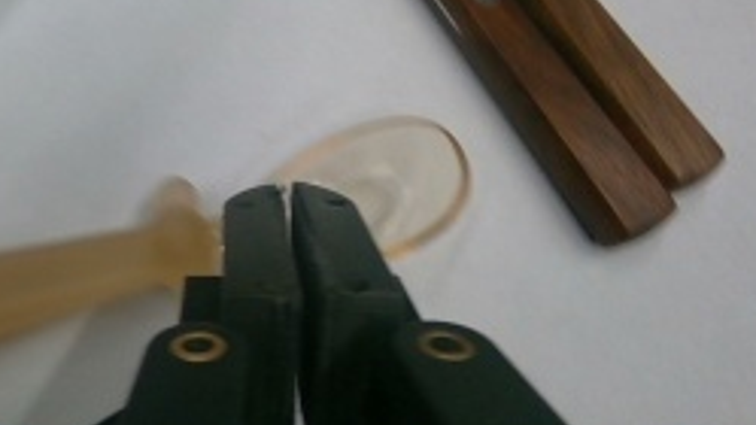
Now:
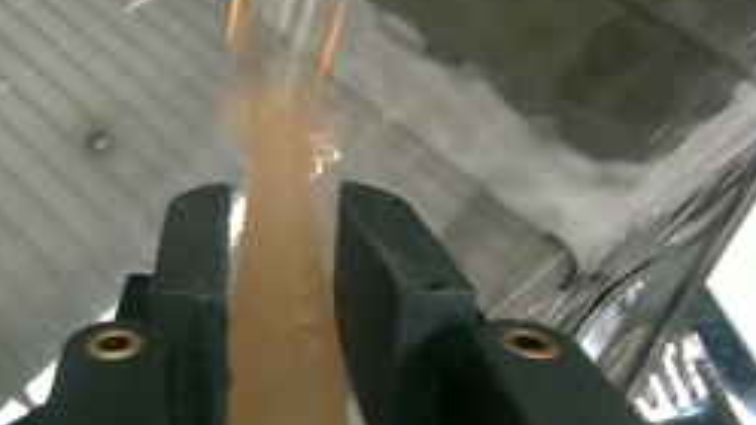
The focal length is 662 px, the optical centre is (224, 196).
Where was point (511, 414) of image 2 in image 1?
on the gripper
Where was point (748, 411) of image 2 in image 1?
out of view
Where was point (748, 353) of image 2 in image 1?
out of view
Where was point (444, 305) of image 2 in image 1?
on the gripper
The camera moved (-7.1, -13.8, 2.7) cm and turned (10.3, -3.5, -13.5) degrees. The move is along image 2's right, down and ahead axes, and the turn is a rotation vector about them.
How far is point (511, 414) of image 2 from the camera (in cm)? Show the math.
Same point in image 1: it moves with the camera, so can't triangulate
Depth ≈ 5.8 cm
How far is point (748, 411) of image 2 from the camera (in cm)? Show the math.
Same point in image 1: out of view, so can't triangulate
Depth ≈ 17.4 cm
